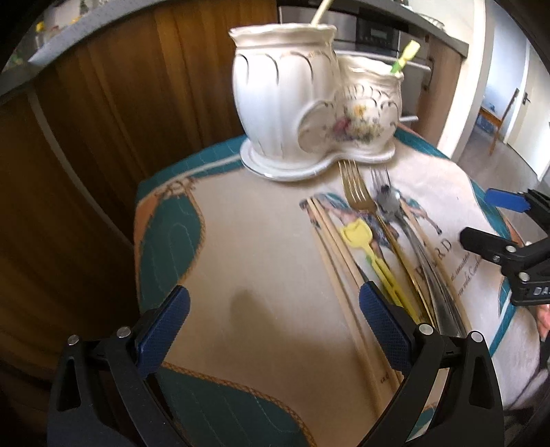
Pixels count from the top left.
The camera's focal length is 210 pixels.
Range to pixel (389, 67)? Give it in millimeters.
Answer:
Approximately 152 millimeters
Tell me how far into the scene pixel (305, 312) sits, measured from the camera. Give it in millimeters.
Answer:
Approximately 138 millimeters
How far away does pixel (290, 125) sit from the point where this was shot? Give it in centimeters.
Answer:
Approximately 14.8 centimeters
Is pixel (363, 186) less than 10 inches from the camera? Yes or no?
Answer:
Yes
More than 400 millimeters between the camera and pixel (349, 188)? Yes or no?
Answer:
No
